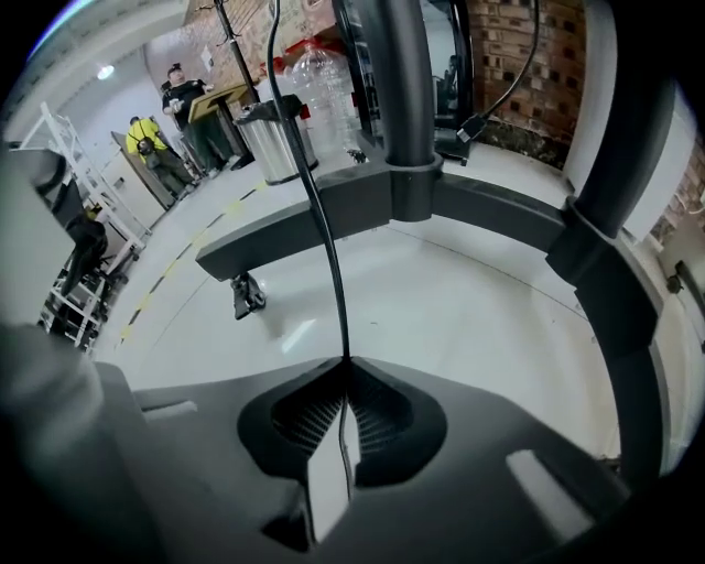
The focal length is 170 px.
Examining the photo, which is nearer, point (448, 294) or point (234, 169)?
point (448, 294)

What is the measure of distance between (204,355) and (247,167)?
146.0 cm

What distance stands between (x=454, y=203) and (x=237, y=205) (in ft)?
2.310

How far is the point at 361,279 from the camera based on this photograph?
23.2 centimetres

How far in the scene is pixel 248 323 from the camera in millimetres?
232

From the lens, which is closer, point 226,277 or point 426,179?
point 426,179

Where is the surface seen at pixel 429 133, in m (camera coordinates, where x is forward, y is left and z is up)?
(0.112, -0.071, 0.128)

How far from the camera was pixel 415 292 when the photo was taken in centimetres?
20.2

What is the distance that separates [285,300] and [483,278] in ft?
0.922

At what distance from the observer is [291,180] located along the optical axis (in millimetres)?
543

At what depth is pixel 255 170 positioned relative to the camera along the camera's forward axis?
89.8 centimetres

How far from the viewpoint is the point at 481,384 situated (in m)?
0.126

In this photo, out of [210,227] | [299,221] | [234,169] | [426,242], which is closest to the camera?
[299,221]

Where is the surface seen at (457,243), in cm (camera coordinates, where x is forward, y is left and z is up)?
(22.9, -16.9, 5.3)

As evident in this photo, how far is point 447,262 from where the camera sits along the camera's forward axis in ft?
0.706

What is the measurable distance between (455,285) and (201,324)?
0.431 metres

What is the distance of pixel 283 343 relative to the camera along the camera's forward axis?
203 millimetres

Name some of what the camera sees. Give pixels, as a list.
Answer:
- cable (317, 199)
- post (405, 88)
